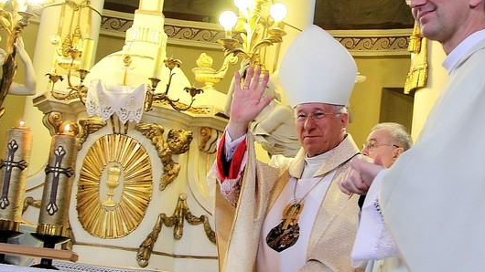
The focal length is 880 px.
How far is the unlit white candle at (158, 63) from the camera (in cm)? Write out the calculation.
Opposite edges: (164, 46), (155, 78)
True size ≈ 23.1 cm
Size in the image = sqrt((164 - 155)^2 + (78 - 46)^2) = 33 px
Distance = focal length * true size / size in the image = 880 * 23.1 / 33 = 616.0 cm
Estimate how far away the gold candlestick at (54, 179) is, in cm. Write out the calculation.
Opposite edges: (68, 131), (52, 237)
True size ≈ 35.8 cm
Size in the image = sqrt((68 - 52)^2 + (237 - 131)^2) = 107 px
Distance = focal length * true size / size in the image = 880 * 35.8 / 107 = 294.4 cm
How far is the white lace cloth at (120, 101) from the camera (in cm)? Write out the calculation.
Opposite edges: (85, 101), (145, 101)
True size ≈ 36.4 cm
Size in the image = 145 - 85 = 60 px
Distance = focal length * true size / size in the image = 880 * 36.4 / 60 = 533.9 cm
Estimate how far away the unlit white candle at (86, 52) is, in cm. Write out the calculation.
Opposite edges: (89, 38), (85, 70)
True size ≈ 24.8 cm
Size in the image = sqrt((89 - 85)^2 + (70 - 38)^2) = 32 px
Distance = focal length * true size / size in the image = 880 * 24.8 / 32 = 682.0 cm
